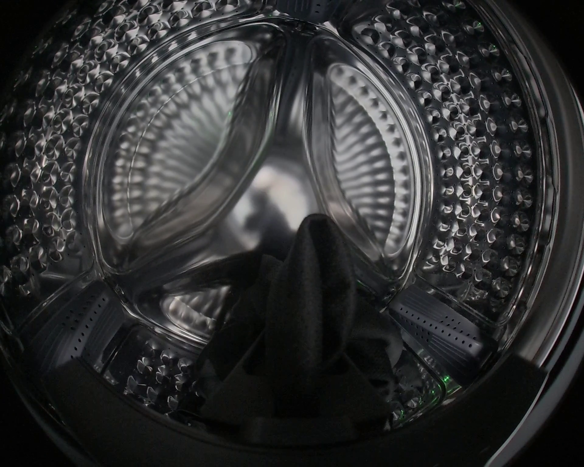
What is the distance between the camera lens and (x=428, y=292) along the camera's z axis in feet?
0.622

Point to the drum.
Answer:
[474, 153]

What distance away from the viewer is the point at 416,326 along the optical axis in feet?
0.525

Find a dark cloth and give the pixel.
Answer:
(310, 292)

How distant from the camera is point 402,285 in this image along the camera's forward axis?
229 mm

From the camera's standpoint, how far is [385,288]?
0.741ft

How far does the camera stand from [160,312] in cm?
16.9

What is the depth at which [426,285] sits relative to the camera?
0.198 m

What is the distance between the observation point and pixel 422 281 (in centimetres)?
20.6
